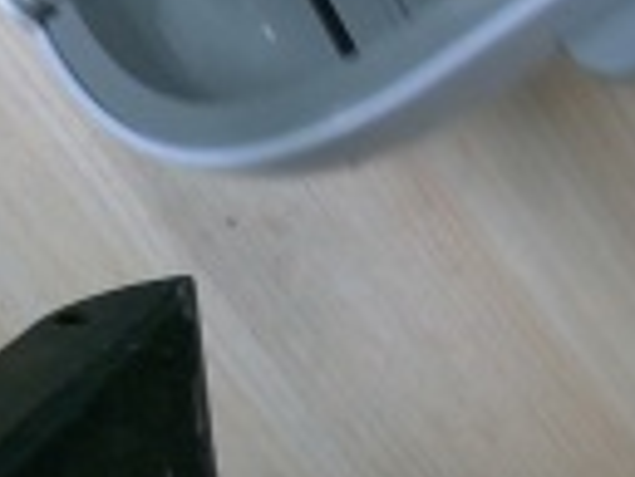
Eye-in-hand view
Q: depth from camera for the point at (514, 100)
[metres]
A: The depth is 0.181 metres.
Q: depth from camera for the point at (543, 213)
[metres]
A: The depth is 0.183 metres.
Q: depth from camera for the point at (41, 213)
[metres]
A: The depth is 0.207 metres.
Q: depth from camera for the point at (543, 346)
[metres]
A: The depth is 0.187 metres.
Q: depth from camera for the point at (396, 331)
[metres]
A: The depth is 0.193 metres.
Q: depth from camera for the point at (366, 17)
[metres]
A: The depth is 0.151 metres.
